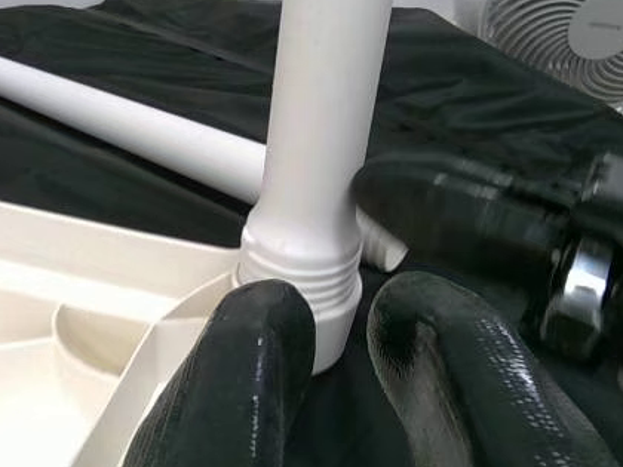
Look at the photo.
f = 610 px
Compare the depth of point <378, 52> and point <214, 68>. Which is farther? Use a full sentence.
In terms of distance to the camera, between point <378, 52> and point <214, 68> the larger belongs to point <214, 68>.

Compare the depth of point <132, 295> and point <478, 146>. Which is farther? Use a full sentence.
In terms of distance to the camera, between point <132, 295> and point <478, 146> the larger belongs to point <478, 146>.

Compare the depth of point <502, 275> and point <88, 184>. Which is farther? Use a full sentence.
In terms of distance to the camera, between point <502, 275> and point <88, 184> the larger belongs to point <88, 184>.

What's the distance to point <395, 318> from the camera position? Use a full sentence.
Relative to the camera, point <395, 318> sits at a depth of 8.8 centimetres.

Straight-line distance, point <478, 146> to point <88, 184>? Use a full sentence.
Between point <478, 146> and point <88, 184>, the distance is 27.6 centimetres.

